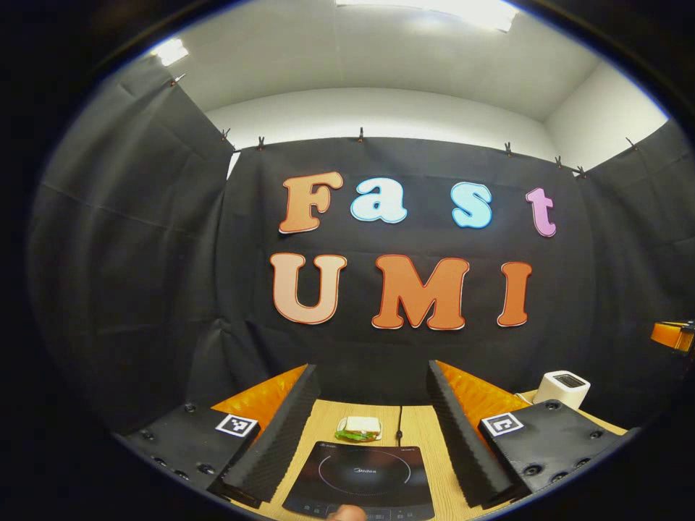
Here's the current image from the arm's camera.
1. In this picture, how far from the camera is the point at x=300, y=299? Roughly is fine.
92 centimeters.
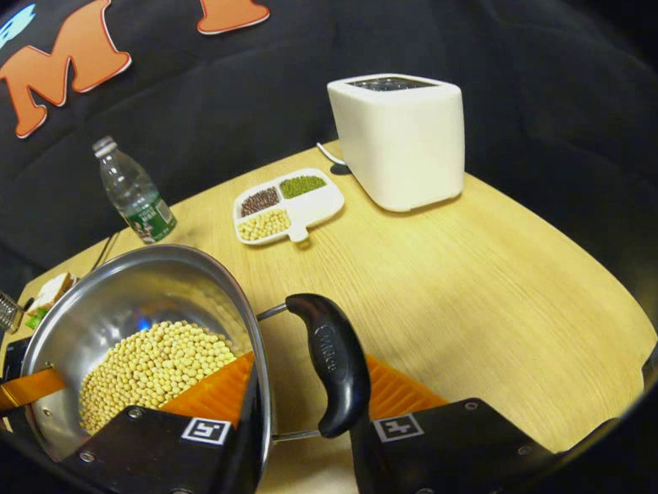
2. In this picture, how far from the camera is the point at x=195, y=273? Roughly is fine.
17 centimeters.
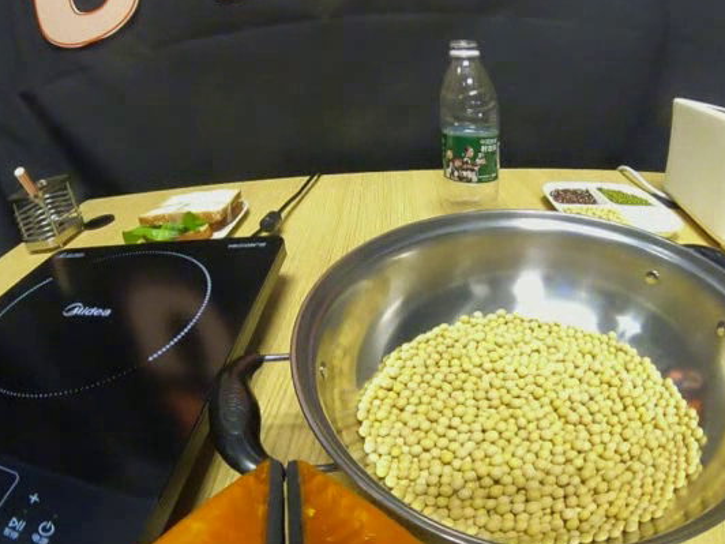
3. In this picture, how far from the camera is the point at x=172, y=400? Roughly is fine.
20 centimeters.
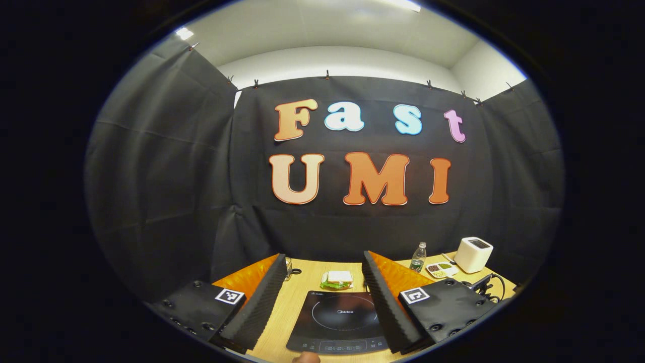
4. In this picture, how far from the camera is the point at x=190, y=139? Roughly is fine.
56 centimeters.
